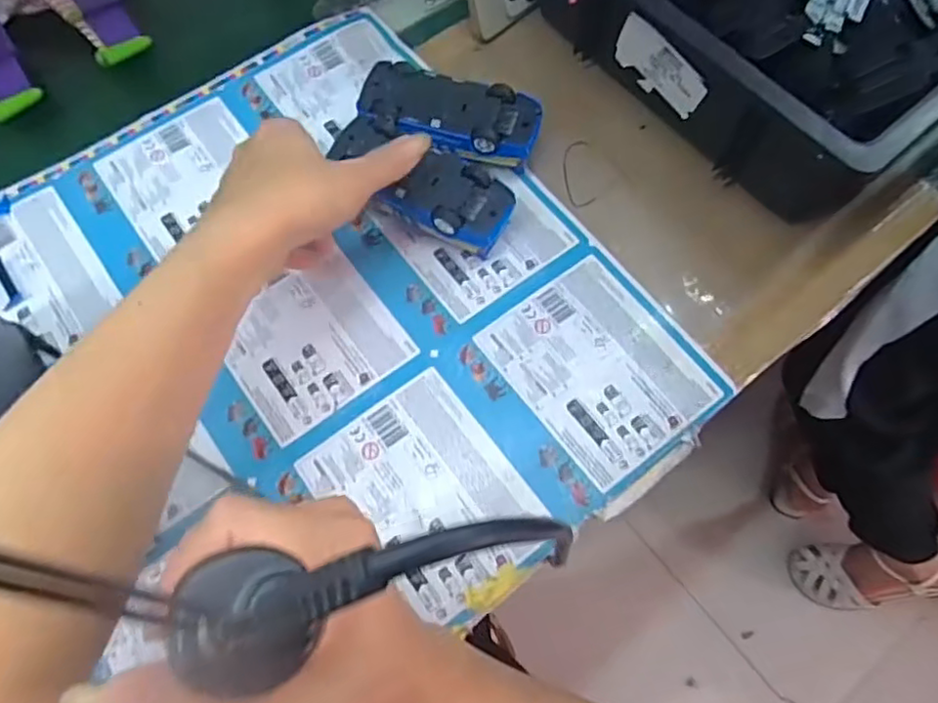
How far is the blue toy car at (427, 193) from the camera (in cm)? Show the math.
Opposite edges: (333, 141), (508, 223)
True span ≈ 13.5 cm
Span in the image = √((508 - 333)² + (223 - 141)²) = 193 px
Focal length ≈ 640 px
Distance from the camera = focal length · true span / span in the image = 640 · 13.5 / 193 = 44.8 cm
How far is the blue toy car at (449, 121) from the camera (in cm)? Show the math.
Opposite edges: (360, 90), (538, 135)
True span ≈ 13.6 cm
Span in the image = √((538 - 360)² + (135 - 90)²) = 184 px
Distance from the camera = focal length · true span / span in the image = 640 · 13.6 / 184 = 47.3 cm
